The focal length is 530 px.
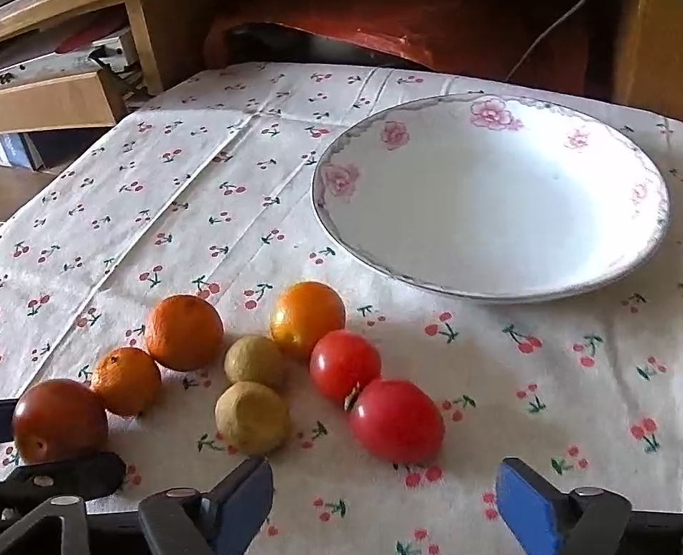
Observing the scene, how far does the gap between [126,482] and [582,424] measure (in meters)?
0.186

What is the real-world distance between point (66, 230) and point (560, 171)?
1.042 feet

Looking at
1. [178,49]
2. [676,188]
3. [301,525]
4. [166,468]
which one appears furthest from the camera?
[178,49]

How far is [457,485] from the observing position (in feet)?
0.587

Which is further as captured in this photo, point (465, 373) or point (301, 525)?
point (465, 373)

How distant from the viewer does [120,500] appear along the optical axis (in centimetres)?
19.0

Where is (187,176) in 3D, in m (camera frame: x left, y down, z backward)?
(0.106, -0.070, -0.351)

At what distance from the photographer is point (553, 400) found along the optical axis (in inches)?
7.71

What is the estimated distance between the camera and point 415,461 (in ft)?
0.597

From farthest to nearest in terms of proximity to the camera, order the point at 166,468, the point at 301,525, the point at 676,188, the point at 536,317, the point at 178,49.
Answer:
the point at 178,49
the point at 676,188
the point at 536,317
the point at 166,468
the point at 301,525

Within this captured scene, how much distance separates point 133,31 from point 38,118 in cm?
14.4

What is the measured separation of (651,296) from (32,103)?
0.562 meters

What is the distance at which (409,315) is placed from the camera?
24.3 centimetres

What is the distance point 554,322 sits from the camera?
0.739ft

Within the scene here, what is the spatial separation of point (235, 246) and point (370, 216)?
0.254ft

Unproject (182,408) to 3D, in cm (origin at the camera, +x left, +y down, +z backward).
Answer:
(7.0, 5.5, -21.9)

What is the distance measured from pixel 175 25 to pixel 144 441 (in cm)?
39.9

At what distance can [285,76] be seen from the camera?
0.446 m

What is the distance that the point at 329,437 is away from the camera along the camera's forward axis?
0.662ft

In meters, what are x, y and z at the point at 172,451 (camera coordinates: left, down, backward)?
(0.072, 0.070, -0.205)

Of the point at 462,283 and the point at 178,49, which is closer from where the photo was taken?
the point at 462,283

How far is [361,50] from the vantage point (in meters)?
0.443

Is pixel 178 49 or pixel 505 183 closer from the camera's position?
pixel 505 183
